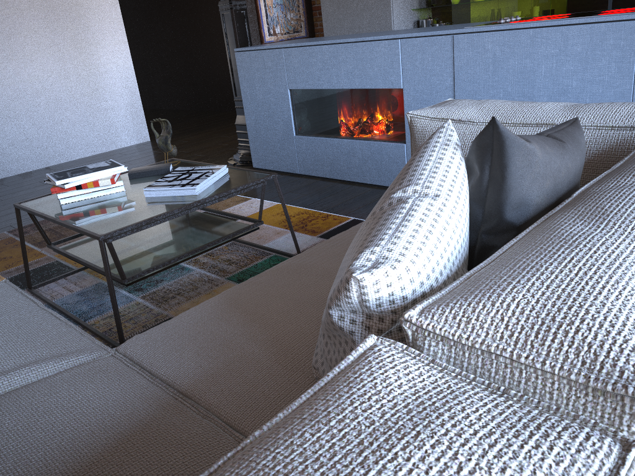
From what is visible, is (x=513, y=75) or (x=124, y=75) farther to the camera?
(x=124, y=75)

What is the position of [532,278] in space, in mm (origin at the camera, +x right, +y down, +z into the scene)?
(235, 40, 600)

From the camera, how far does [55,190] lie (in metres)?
2.11

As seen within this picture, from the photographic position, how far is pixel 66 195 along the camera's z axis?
83.9 inches

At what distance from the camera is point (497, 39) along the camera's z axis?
2.47 m

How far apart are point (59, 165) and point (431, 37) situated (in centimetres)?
371

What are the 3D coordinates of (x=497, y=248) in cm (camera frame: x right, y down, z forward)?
(30, 1, 91)

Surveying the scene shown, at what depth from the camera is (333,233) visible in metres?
2.62

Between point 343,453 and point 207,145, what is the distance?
4.92 m

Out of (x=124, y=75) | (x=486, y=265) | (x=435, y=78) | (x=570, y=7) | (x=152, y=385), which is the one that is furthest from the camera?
(x=124, y=75)

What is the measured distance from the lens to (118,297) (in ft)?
7.32

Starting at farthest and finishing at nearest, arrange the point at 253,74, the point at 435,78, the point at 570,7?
the point at 570,7
the point at 253,74
the point at 435,78

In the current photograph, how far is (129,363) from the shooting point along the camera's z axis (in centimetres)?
111

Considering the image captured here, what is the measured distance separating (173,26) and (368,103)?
5.13 metres

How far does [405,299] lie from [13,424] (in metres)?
0.68

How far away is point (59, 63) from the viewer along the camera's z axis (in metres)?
4.93

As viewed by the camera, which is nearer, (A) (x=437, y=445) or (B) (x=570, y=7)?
(A) (x=437, y=445)

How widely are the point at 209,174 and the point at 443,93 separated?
1.30m

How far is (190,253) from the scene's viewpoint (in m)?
2.02

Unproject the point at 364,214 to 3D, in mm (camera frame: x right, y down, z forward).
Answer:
(246, -142, 2851)

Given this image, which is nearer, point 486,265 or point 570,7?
point 486,265

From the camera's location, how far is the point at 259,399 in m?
0.92

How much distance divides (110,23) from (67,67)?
1.98 feet
